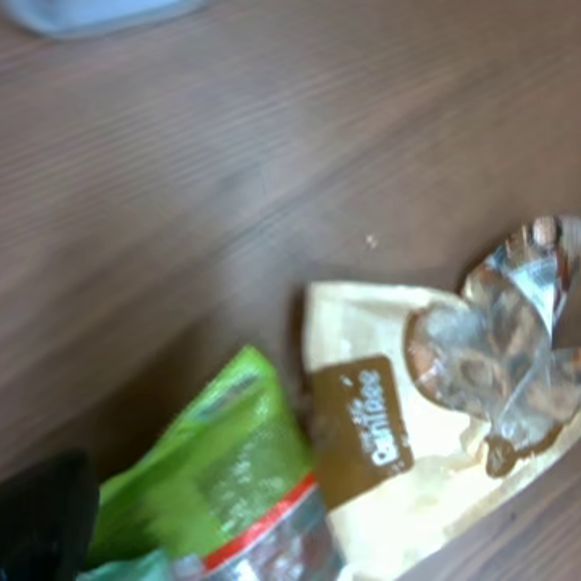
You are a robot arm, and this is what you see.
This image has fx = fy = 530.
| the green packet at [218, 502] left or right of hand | left |
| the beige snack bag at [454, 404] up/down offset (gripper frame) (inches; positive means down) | 4.6 |
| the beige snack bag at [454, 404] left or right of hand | right |
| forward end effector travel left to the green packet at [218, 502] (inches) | 4.8 |
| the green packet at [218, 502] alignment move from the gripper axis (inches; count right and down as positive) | -3.0, 5.6 |
